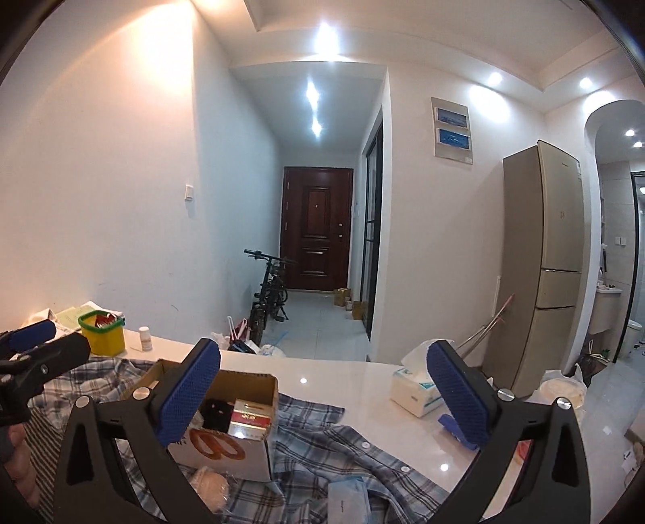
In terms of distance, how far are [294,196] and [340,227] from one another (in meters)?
0.968

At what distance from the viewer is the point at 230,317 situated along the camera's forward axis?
2132 millimetres

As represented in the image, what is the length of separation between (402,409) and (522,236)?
5.207 feet

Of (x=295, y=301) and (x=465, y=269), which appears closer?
(x=465, y=269)

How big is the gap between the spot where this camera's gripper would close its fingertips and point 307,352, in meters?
2.160

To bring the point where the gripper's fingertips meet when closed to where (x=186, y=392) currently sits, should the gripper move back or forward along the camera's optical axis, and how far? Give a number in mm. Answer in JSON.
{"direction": "back", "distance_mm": 56}

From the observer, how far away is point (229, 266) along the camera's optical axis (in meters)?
2.120

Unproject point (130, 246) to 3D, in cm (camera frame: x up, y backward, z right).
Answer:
(10.0, -86.2, -85.1)

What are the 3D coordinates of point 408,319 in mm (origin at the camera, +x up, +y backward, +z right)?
(-351, -1625, 607)

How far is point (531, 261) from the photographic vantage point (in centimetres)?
117.9

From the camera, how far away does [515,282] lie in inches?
53.28

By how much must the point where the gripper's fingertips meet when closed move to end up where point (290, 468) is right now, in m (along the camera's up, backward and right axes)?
(-0.223, -0.115, -0.042)

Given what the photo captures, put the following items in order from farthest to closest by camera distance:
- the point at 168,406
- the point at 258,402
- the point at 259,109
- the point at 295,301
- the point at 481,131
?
the point at 295,301, the point at 259,109, the point at 481,131, the point at 258,402, the point at 168,406

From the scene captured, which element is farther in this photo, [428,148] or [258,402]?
[428,148]

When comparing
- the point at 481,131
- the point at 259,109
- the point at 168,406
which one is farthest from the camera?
the point at 259,109

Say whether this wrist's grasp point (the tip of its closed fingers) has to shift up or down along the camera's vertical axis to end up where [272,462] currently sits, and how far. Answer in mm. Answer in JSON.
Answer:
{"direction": "down", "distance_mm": 205}

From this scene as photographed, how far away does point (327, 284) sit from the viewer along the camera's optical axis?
433.5 centimetres

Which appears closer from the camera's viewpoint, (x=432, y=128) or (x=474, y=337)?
(x=432, y=128)

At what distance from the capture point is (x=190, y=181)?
1.321 meters

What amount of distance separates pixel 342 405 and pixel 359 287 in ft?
9.835

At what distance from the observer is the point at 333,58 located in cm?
138.0

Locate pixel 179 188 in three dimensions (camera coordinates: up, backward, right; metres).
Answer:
(0.464, -1.209, -0.821)

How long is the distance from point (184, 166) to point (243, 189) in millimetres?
1072

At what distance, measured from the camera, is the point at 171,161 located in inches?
42.59

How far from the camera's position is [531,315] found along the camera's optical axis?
1.147 meters

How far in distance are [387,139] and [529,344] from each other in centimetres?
173.3

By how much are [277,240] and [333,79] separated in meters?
2.763
